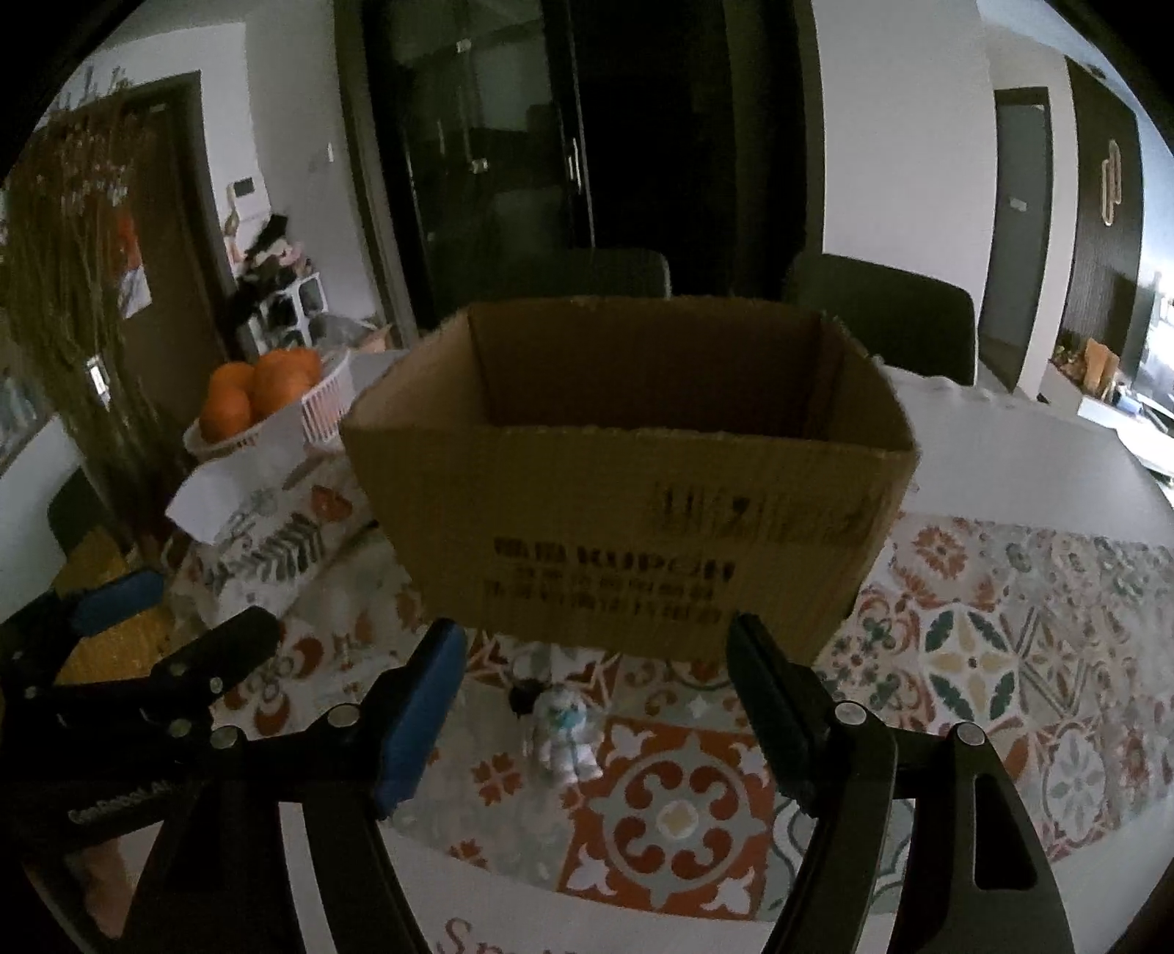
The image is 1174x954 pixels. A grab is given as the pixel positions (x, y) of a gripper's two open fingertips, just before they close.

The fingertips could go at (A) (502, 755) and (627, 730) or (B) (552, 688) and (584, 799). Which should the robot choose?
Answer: A

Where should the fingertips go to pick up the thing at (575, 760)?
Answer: [[514, 751], [613, 730]]

